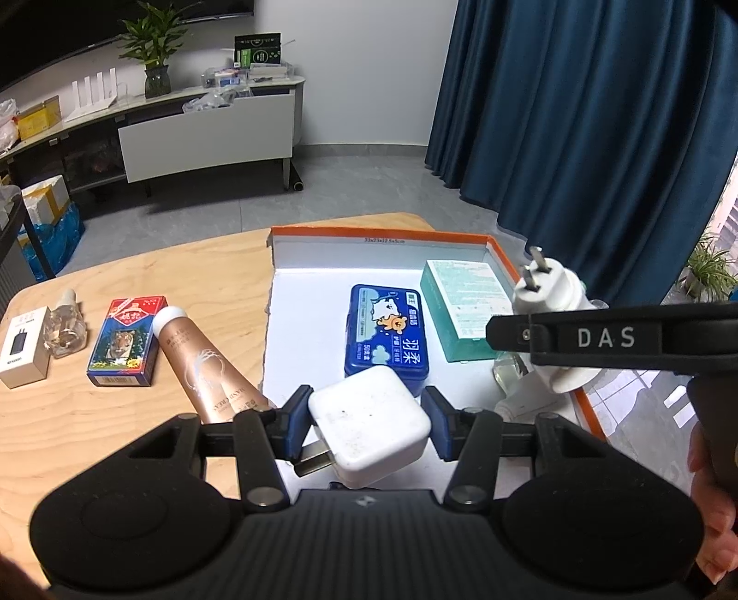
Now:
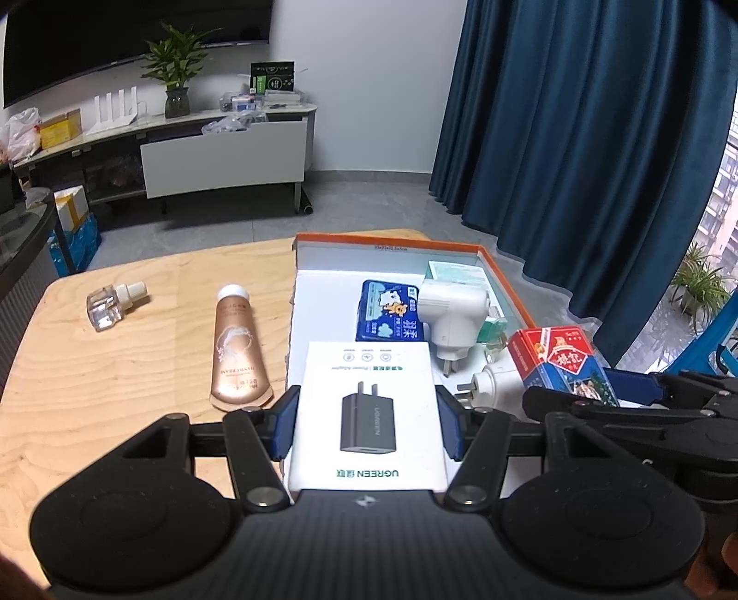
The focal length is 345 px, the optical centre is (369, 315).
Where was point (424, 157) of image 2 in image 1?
[419, 129]
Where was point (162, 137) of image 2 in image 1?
[141, 119]
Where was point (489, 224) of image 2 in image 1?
[488, 199]
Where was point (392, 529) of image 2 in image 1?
on the gripper
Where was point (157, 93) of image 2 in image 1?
[137, 72]
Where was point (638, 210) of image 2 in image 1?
[648, 190]
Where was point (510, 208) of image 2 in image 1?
[511, 183]
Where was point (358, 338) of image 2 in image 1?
[347, 367]
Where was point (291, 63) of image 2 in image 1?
[277, 35]
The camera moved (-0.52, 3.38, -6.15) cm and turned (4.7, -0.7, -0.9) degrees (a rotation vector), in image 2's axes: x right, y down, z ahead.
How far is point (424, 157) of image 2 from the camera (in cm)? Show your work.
Same point in image 1: (419, 129)
Lens distortion: too large to triangulate
Estimated depth: about 177.8 cm
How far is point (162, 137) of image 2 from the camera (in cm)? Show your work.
Same point in image 1: (141, 119)
Lens distortion: too large to triangulate
Estimated depth: about 98.1 cm
